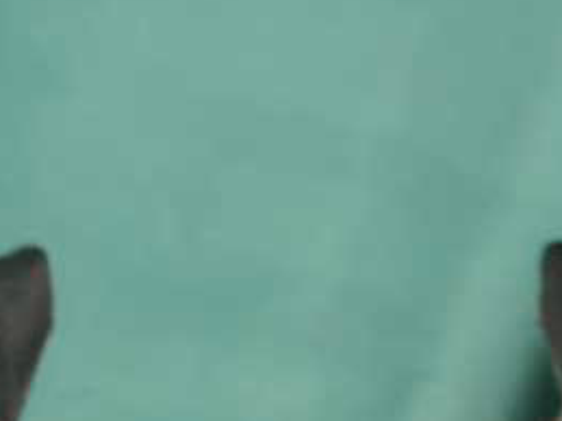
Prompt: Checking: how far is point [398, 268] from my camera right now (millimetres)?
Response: 427 millimetres

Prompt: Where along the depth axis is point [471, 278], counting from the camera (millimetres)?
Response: 427 millimetres

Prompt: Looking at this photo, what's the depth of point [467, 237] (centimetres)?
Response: 42.3 centimetres

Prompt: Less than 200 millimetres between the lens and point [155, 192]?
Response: No

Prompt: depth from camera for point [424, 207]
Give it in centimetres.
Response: 42.0 centimetres

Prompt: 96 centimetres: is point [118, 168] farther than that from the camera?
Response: No

